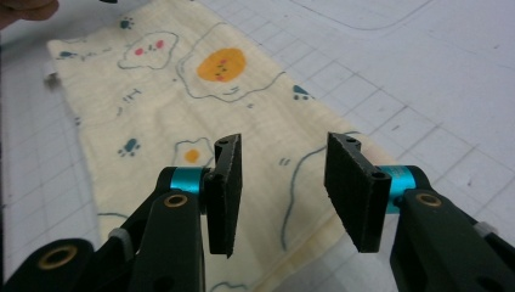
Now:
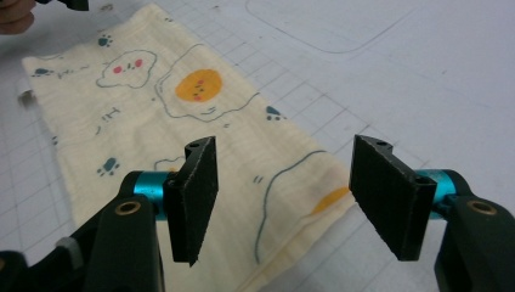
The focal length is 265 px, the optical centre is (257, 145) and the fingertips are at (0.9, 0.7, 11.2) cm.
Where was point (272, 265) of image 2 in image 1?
[300, 253]
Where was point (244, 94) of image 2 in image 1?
[269, 73]
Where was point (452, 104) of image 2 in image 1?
[507, 81]
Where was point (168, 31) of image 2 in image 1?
[189, 10]
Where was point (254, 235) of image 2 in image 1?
[280, 220]
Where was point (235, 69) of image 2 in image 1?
[259, 48]
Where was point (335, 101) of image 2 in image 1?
[368, 80]
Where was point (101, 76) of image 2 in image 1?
[123, 57]
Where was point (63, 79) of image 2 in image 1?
[86, 62]
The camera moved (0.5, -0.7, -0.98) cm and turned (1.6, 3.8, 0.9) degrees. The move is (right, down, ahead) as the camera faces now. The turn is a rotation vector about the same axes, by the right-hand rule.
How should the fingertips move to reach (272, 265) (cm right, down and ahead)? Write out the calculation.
Match in image 1: (300, 253)
Lens distortion: small
With the camera's turn undone = (300, 253) rotated by (-1.6, -3.8, -0.9) degrees = (284, 260)
Parallax in x = 284 − 272 = 12 px
Pixels from centre = 284 − 257 = 27 px
Depth = (focal length × move right − pixels from centre × move ahead) / parallax = (265 × 0.5 − 27 × (-0.98)) / 12 = (132.5 − (-26.46)) / 12 = 158.96 / 12 = 13.2 cm
Right of the camera = (x − centre x) × depth / focal length = (272 − 257) × 13.2 / 265 = 0.7 cm
Down from the camera = (y − centre y) × depth / focal length = (265 − 145) × 13.2 / 265 = 6.0 cm
Offset = (right, down, depth) − fingertips = (0.7, 6.0, 13.2) − (0.9, 0.7, 11.2) = (-0.2, 5.3, 2.0) cm
Between the fingers? no
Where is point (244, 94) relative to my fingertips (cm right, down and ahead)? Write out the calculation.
Match in image 1: (269, 73)
Lens distortion: small
With the camera's turn undone = (269, 73) rotated by (-1.6, -3.8, -0.9) degrees = (250, 81)
Parallax in y = 81 − 94 = -13 px
Pixels from centre = 81 − 145 = -64 px
Depth = (focal length × move down − pixels from centre × move ahead) / parallax = (265 × (-0.7) − (-64) × (-0.98)) / (-13) = (-185.5 − 62.72) / (-13) = -248.22 / (-13) = 19.1 cm
Right of the camera = (x − centre x) × depth / focal length = (244 − 257) × 19.1 / 265 = -0.9 cm
Down from the camera = (y − centre y) × depth / focal length = (94 − 145) × 19.1 / 265 = -3.7 cm
Offset = (right, down, depth) − fingertips = (-0.9, -3.7, 19.1) − (0.9, 0.7, 11.2) = (-1.8, -4.4, 7.9) cm
Between the fingers? no
